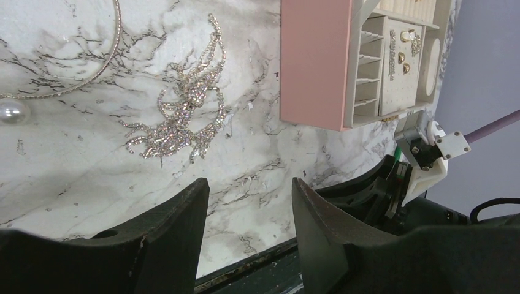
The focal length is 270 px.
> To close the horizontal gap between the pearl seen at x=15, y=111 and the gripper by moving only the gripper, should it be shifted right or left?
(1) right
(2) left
(2) left
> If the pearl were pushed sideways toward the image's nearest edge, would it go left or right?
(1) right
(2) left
(2) left
